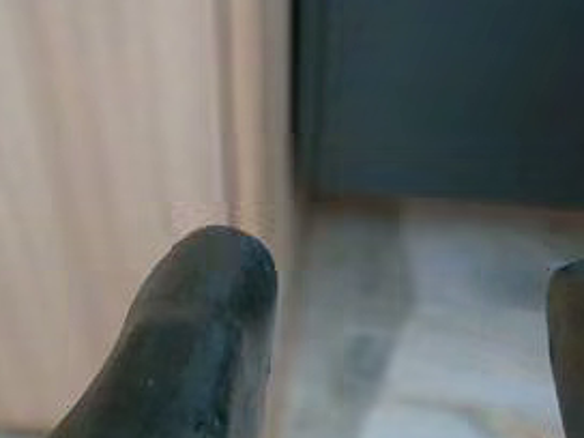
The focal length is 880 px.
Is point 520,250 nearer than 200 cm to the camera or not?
Yep.
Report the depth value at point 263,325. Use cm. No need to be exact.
~9 cm.
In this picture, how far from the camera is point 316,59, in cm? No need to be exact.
~65 cm.
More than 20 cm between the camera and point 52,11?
Yep.
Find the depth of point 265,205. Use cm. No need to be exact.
~57 cm.
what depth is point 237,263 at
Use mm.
~95 mm.
